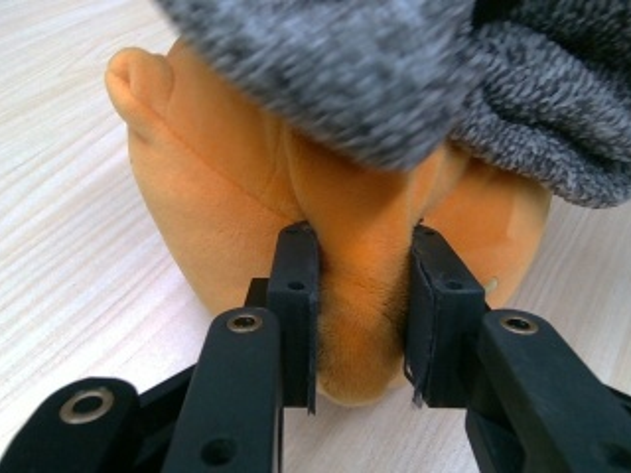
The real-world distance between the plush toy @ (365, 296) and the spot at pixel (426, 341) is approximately 1.7 cm.
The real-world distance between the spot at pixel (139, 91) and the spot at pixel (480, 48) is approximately 7.8 cm.
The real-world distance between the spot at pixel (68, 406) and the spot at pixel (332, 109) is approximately 6.1 cm.
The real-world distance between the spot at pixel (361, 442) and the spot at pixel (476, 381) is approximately 7.7 cm.
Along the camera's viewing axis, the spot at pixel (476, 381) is 7.5 cm out.
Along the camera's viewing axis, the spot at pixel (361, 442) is 13.8 cm out.
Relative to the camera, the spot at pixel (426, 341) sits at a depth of 8.0 cm.
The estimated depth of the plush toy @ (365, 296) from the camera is 9.2 cm.
